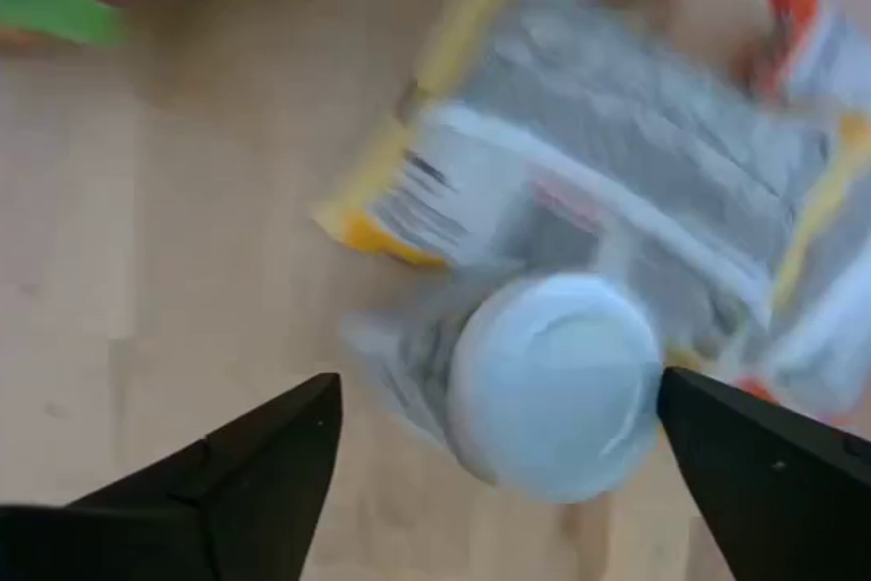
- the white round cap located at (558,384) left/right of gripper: right
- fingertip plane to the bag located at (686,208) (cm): 5
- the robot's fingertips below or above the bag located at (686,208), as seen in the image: below
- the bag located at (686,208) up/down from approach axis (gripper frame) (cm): up 3
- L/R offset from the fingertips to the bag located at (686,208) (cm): right 6
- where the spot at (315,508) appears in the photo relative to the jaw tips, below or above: below
